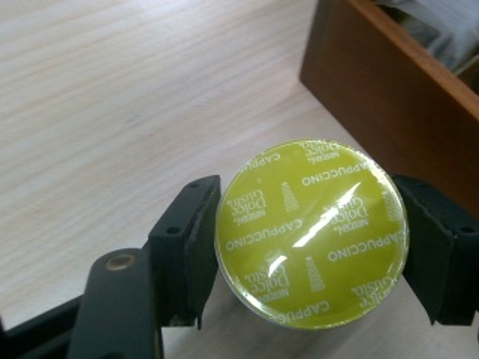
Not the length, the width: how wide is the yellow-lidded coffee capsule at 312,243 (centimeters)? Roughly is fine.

5 cm

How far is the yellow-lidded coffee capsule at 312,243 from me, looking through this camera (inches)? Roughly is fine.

3 in

